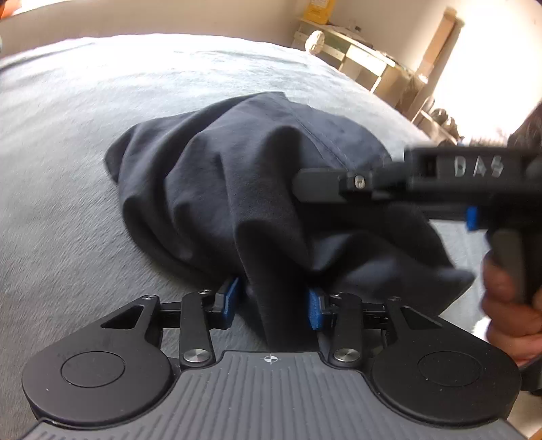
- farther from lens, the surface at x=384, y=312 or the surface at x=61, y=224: the surface at x=61, y=224
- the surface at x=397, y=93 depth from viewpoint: 50.6 inches
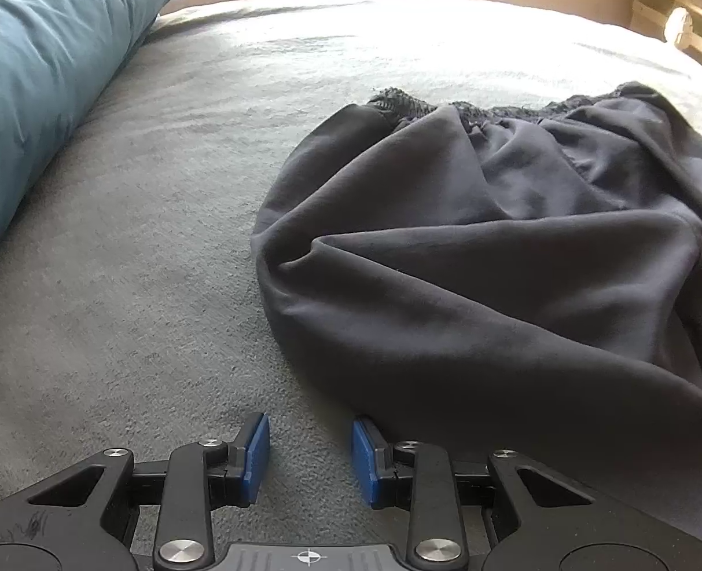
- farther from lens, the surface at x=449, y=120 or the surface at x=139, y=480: the surface at x=449, y=120
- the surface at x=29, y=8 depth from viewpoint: 8.8 inches
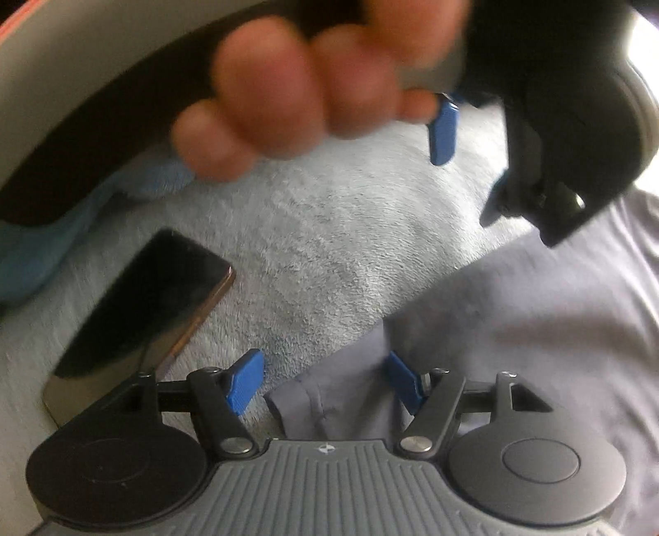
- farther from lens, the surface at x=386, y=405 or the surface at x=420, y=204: the surface at x=420, y=204
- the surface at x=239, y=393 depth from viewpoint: 3.8 inches
